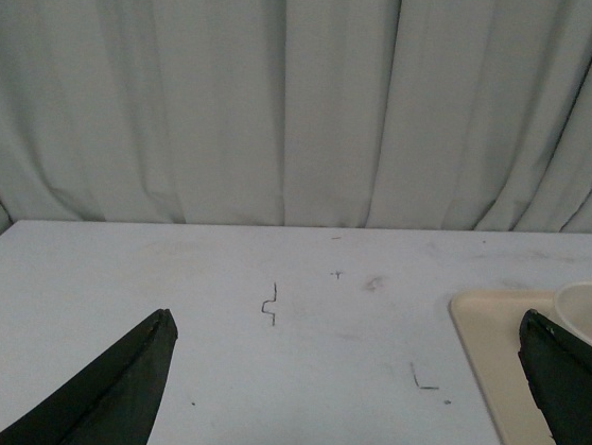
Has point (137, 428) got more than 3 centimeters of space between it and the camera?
yes
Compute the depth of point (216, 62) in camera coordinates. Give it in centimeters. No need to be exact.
46 centimeters
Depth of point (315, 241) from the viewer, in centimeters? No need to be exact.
59 centimeters
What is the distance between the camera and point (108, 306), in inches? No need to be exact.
19 inches
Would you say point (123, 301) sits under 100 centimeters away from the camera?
yes
